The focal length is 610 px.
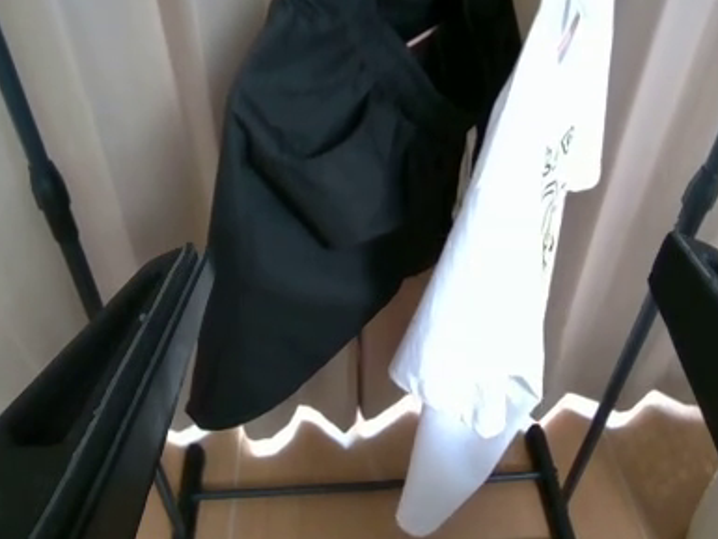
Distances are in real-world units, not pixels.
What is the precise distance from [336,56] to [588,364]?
103.9 centimetres

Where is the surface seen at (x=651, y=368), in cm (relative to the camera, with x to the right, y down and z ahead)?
(62.6, 21.0, 125.7)

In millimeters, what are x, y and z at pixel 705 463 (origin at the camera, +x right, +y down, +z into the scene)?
(766, 427, 1282)

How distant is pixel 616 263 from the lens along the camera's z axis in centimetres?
103.6

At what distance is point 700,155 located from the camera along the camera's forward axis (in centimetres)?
87.4

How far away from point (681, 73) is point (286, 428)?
3.370ft

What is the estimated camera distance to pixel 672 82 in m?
0.786

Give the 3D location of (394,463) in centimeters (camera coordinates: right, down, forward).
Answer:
(7.8, 41.8, 129.5)

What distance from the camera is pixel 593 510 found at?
3.926 feet

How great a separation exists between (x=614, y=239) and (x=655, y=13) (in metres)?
0.385

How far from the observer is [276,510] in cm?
123.0

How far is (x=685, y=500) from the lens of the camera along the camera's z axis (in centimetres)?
121.5

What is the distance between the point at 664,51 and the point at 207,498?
1.130 metres

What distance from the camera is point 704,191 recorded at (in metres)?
0.653

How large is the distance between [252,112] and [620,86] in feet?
2.049

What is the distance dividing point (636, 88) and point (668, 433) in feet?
2.911

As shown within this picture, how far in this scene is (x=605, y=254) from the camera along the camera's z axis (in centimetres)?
101.6

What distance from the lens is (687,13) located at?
28.20 inches
